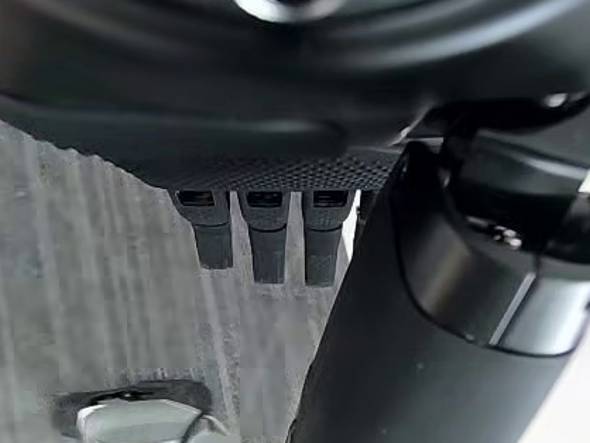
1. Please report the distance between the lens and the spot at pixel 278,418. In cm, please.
60.8cm
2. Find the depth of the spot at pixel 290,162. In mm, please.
94mm
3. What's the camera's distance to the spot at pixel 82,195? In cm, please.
58.7cm
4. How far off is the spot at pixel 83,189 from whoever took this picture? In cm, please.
59.0cm
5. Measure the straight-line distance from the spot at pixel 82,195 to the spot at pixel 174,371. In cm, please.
26.7cm
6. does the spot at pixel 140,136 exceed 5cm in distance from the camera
yes
